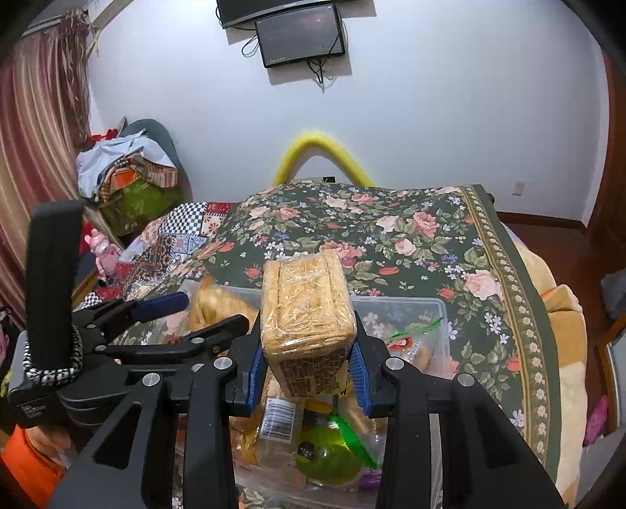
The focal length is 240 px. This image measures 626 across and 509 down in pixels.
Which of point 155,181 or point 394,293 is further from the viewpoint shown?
point 155,181

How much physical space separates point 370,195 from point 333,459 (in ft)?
1.874

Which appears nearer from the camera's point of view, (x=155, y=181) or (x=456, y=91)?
(x=456, y=91)

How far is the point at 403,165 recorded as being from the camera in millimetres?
1164

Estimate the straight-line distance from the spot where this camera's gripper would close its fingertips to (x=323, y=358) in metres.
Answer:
0.037

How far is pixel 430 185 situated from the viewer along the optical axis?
120.1cm

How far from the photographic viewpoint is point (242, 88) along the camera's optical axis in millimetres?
1028

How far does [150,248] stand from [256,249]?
73.4 centimetres

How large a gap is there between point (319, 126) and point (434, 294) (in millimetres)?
1136

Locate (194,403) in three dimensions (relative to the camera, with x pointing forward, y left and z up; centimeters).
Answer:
(5.5, 3.2, -4.1)

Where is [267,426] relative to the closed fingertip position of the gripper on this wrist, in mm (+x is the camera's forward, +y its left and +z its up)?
(4, 27, -74)

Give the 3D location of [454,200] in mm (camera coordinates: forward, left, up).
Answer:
(393, -285, 115)

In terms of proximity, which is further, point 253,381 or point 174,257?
point 174,257

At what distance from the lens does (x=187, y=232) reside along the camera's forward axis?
2.658 ft

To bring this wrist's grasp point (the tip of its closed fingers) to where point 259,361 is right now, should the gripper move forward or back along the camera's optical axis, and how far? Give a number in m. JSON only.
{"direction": "back", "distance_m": 0.048}

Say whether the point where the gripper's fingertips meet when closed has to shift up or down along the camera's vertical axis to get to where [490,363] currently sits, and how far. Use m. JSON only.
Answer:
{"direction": "down", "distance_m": 0.066}

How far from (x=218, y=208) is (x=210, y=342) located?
2.550ft

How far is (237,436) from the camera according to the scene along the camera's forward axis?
128 millimetres

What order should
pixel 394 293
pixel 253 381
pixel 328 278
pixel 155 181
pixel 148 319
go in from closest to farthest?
pixel 253 381 < pixel 328 278 < pixel 148 319 < pixel 394 293 < pixel 155 181

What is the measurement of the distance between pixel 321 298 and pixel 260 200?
0.494 metres

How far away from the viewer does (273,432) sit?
13.0cm

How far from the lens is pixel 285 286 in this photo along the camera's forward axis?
109mm

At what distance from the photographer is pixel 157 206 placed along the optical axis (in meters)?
1.281

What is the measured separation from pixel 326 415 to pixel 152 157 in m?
1.532

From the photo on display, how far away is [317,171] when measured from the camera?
129.7cm

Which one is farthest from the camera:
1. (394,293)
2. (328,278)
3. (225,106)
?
(225,106)

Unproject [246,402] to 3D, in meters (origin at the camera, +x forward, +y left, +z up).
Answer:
(0.063, 0.018, -0.043)
